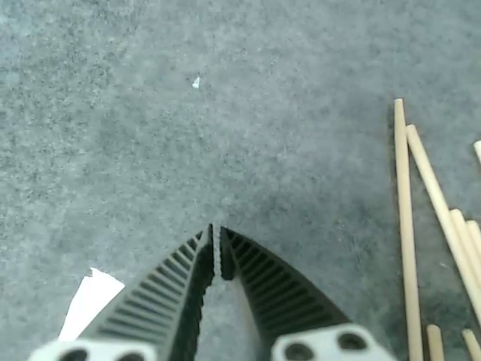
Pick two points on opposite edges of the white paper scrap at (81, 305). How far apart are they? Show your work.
Actual size ≈ 3.2 cm
Edges: (63, 325), (109, 275)
Apparent size = √((109 - 63)² + (325 - 275)²) = 68 px
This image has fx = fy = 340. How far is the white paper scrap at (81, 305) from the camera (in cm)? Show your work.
Distance from the camera = focal length · actual size / apparent size = 340 · 3.2 / 68 = 16.0 cm
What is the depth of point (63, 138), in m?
0.18
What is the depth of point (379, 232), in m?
0.17
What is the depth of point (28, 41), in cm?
18.4
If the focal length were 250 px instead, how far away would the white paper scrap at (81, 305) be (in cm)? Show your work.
Distance from the camera = focal length · actual size / apparent size = 250 · 3.2 / 68 = 11.8 cm
